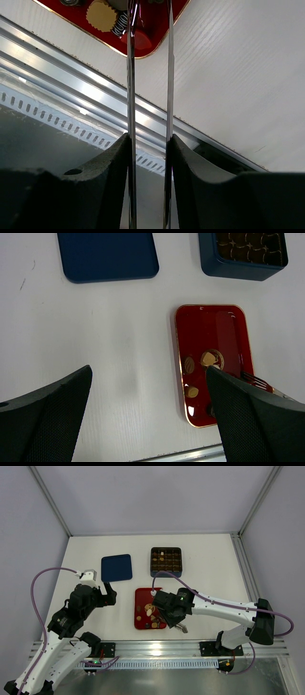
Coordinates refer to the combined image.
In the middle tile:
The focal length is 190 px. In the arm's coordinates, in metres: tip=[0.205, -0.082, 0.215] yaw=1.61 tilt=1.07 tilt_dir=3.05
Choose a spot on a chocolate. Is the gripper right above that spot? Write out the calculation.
Chocolate: pixel (210, 358)
Going straight down, the gripper lands at: (124, 377)
Gap right in the picture: about 0.172 m
Gap up in the picture: about 0.040 m
Picture right, in the arm's axes = (cos(yaw), sin(yaw)) = (cos(1.61), sin(1.61)) = (-0.039, 0.999)
Picture up, in the arm's axes = (-sin(yaw), cos(yaw)) = (-0.999, -0.039)
Move = gap right * picture right + gap up * picture up = 0.172 * (-0.039, 0.999) + 0.040 * (-0.999, -0.039) = (-0.047, 0.170) m
Target = tip + move = (0.205, -0.082) + (-0.047, 0.170) = (0.158, 0.088) m
Length of the move = sqrt((-0.047)^2 + 0.170^2) = 0.176 m
Lined up (within 0.02 m)? 0.176 >= 0.02, so no
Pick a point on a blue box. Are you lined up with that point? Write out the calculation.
Blue box: pixel (238, 271)
Going straight down, the gripper lands at: (124, 377)
Gap right in the picture: about 0.239 m
Gap up in the picture: about 0.230 m
Picture right, in the arm's axes = (cos(yaw), sin(yaw)) = (cos(1.61), sin(1.61)) = (-0.039, 0.999)
Picture up, in the arm's axes = (-sin(yaw), cos(yaw)) = (-0.999, -0.039)
Move = gap right * picture right + gap up * picture up = 0.239 * (-0.039, 0.999) + 0.230 * (-0.999, -0.039) = (-0.239, 0.230) m
Target = tip + move = (0.205, -0.082) + (-0.239, 0.230) = (-0.034, 0.148) m
Length of the move = sqrt((-0.239)^2 + 0.230^2) = 0.332 m
Lined up (within 0.02 m)? 0.332 >= 0.02, so no
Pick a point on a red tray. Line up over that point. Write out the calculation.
Red tray: pixel (210, 326)
Going straight down, the gripper lands at: (124, 377)
Gap right in the picture: about 0.181 m
Gap up in the picture: about 0.111 m
Picture right, in the arm's axes = (cos(yaw), sin(yaw)) = (cos(1.61), sin(1.61)) = (-0.039, 0.999)
Picture up, in the arm's axes = (-sin(yaw), cos(yaw)) = (-0.999, -0.039)
Move = gap right * picture right + gap up * picture up = 0.181 * (-0.039, 0.999) + 0.111 * (-0.999, -0.039) = (-0.118, 0.176) m
Target = tip + move = (0.205, -0.082) + (-0.118, 0.176) = (0.087, 0.094) m
Length of the move = sqrt((-0.118)^2 + 0.176^2) = 0.212 m
Lined up before the move (within 0.02 m)? 0.212 >= 0.02, so no
